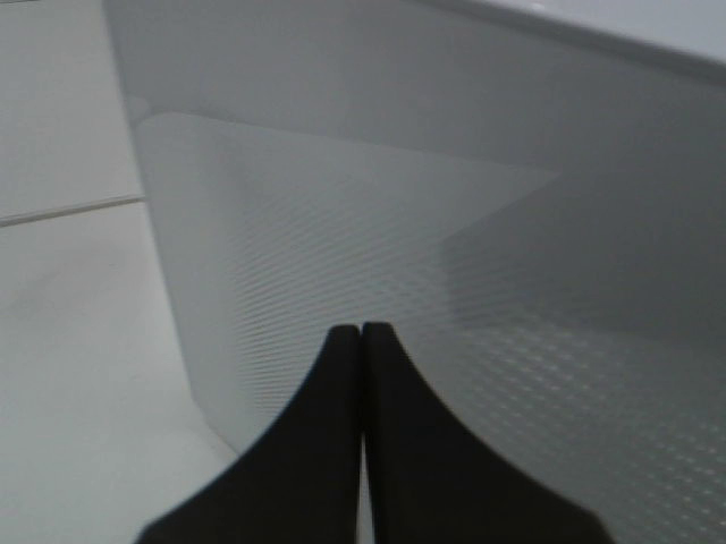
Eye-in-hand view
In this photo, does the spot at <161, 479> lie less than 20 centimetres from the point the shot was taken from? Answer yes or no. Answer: no
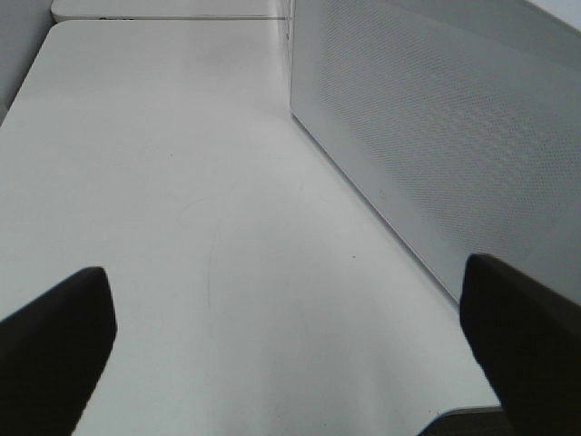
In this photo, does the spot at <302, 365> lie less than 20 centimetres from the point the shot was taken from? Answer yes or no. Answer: no
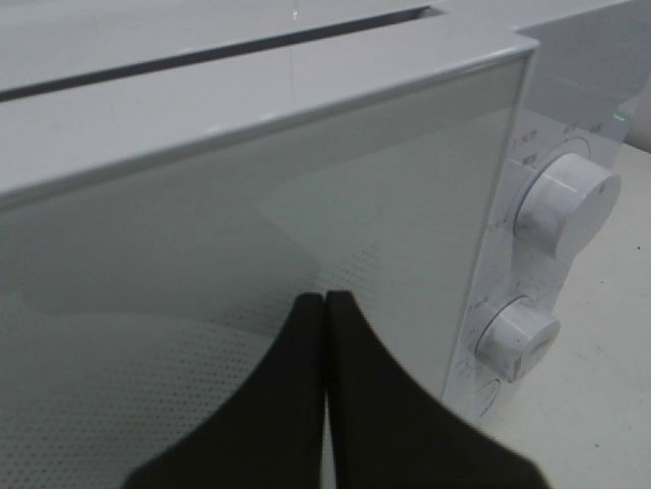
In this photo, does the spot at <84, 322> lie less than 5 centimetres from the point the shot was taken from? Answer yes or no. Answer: no
